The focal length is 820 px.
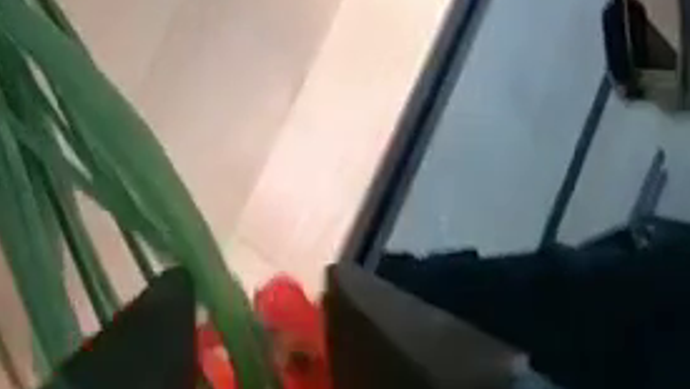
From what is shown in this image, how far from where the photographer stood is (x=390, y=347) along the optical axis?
8.2 centimetres

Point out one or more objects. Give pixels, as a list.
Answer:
- red bloom (282, 330)

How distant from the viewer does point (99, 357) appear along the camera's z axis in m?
0.073

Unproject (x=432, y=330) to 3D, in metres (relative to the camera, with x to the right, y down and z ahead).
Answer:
(0.009, 0.014, 0.087)

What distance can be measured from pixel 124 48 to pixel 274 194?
6.2 cm

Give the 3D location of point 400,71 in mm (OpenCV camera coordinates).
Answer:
(16, -37, 254)

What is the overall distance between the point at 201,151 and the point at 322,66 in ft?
0.160

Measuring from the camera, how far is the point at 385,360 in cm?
8.3

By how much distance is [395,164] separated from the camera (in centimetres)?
25.9

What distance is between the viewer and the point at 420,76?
0.263 metres

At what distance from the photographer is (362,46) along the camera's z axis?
23.8cm

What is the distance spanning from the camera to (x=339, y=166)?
236 millimetres

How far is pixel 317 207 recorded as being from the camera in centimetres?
23.0
